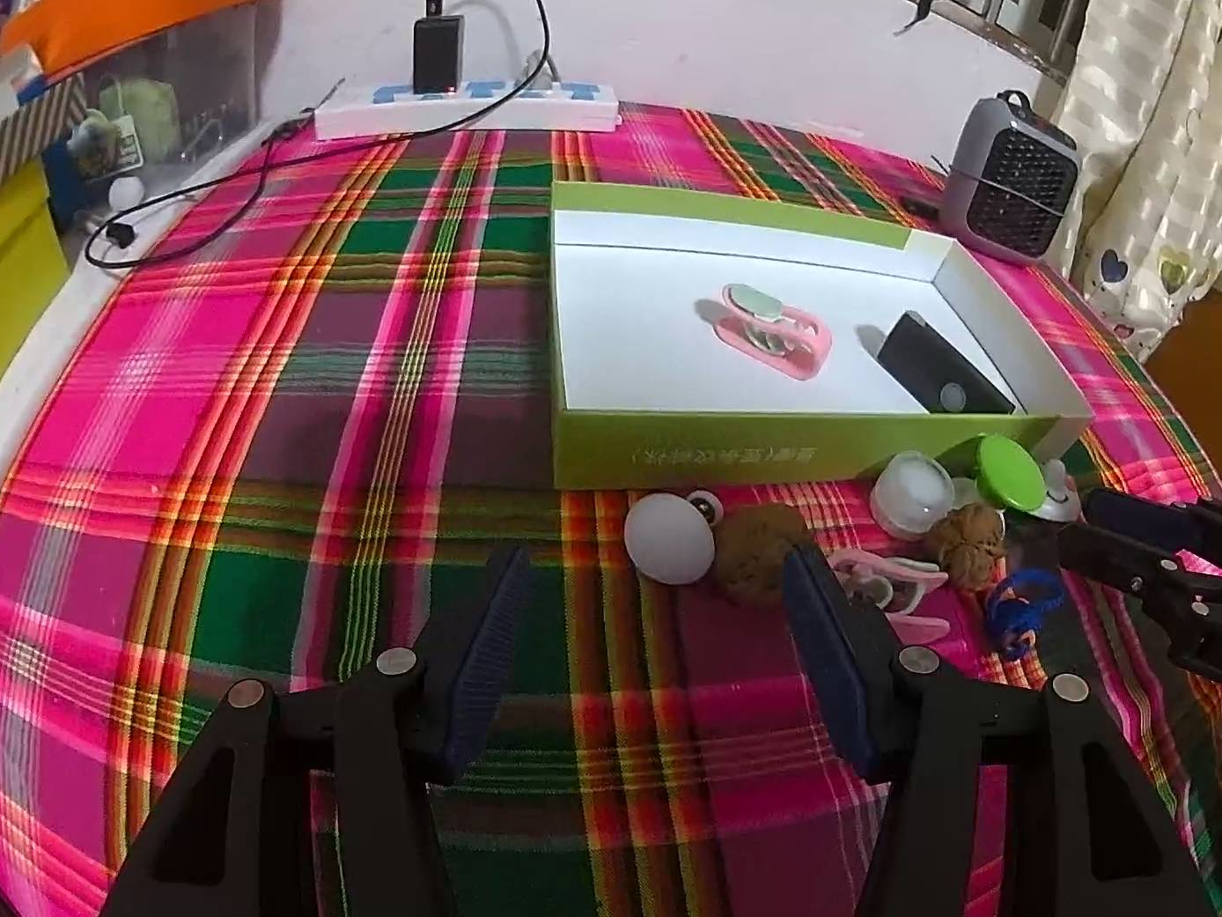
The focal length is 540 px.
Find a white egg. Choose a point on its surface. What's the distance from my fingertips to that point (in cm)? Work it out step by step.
Where the fingertips would meet: at (653, 557), depth ≈ 13.1 cm
White egg: at (669, 541), depth ≈ 13.7 cm
Ahead = object depth − fingertip depth = 13.7 − 13.1 = 0.6 cm
Right of the fingertips ≈ 0.4 cm
Down from the fingertips ≈ -0.3 cm
Total distance = √(ahead² + right² + down²) = √(0.6² + 0.4² + (-0.3)²) = 0.8 cm
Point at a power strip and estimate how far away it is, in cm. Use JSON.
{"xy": [467, 107], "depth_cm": 35.9}
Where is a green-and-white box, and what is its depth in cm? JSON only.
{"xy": [797, 447], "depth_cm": 16.6}
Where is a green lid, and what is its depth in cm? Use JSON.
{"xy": [1012, 475], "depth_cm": 16.2}
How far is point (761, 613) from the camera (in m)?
0.147
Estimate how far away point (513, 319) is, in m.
0.216
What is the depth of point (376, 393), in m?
0.177
